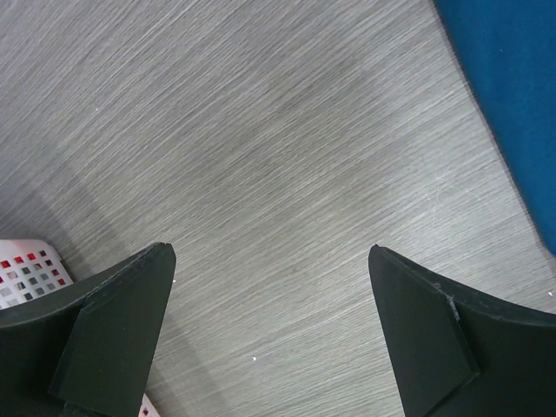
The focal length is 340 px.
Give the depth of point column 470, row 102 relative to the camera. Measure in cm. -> Its depth is about 22.4 cm.
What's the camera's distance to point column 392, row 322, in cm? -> 12.1 cm, roughly.
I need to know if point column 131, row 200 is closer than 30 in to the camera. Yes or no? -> yes
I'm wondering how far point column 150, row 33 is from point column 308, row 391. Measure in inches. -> approx 12.9 in
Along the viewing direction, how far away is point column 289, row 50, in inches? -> Close to 9.6 in.
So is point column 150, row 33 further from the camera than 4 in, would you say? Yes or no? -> yes
